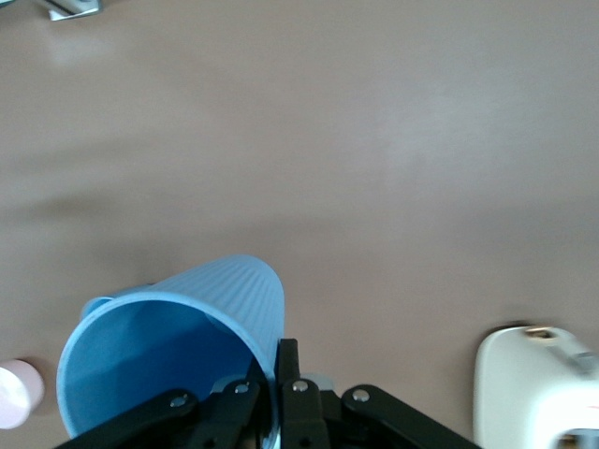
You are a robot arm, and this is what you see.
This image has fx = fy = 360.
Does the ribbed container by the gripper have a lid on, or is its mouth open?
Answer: Its mouth is open, with no lid on it.
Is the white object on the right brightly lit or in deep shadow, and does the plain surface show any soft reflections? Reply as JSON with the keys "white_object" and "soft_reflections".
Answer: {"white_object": "brightly lit", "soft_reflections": true}
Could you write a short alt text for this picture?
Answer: A black robot gripper at a ribbed blue cup over a shiny grey-brown surface, with white objects at either side.
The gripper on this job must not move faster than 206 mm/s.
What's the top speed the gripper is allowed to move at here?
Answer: The gripper may move at up to 206 mm/s.
For my depth test, please say which of the cup near (179, 352) and the surface at (584, 231) is the farther object.
Answer: the surface at (584, 231)
Estimate the distance from the camera to the surface at (181, 69).
Answer: 56.1 cm
Any idea how far the cup near (179, 352) is from the surface at (255, 132)?
Answer: 41.8 cm
